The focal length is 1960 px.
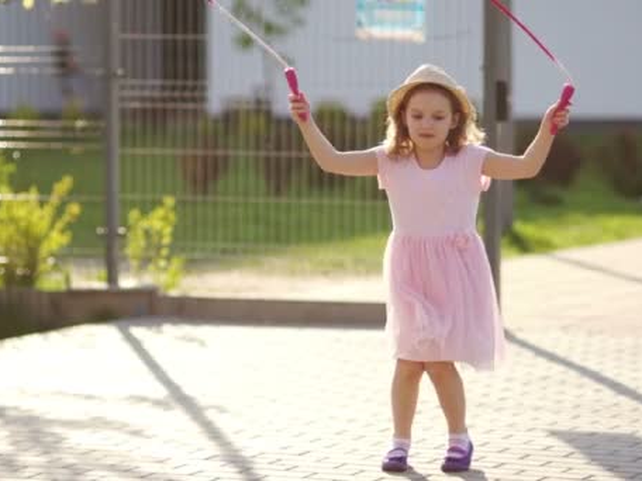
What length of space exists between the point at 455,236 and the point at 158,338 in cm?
457

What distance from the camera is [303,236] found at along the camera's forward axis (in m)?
18.1

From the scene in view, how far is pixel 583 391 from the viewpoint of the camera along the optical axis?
9.48 m

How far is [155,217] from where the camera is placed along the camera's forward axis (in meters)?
13.0

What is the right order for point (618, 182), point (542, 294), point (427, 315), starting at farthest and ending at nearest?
1. point (618, 182)
2. point (542, 294)
3. point (427, 315)

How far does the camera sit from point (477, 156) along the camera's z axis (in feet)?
24.0

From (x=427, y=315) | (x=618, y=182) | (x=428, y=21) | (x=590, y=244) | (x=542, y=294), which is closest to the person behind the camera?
(x=427, y=315)

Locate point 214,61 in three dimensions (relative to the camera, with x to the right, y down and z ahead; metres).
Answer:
(-0.94, -1.59, 17.31)

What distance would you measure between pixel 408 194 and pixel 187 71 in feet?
20.0

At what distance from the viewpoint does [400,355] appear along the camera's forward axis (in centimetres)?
732

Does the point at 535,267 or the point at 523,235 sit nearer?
the point at 535,267

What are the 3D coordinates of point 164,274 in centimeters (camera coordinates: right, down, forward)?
(-107, 23, 1331)

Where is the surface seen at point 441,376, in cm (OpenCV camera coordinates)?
(45, 51, 736)

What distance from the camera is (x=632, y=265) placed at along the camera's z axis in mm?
17049

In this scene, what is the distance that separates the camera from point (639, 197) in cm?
2893

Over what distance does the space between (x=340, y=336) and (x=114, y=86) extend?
2.47 metres

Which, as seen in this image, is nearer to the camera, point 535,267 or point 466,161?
point 466,161

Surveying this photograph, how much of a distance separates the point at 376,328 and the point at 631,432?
4.06 metres

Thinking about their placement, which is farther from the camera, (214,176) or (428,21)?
(214,176)

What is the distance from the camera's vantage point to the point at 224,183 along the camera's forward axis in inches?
562

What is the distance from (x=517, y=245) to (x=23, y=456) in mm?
12323

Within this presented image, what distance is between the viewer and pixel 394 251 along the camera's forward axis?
24.1ft

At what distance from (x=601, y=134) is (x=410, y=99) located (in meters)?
33.8
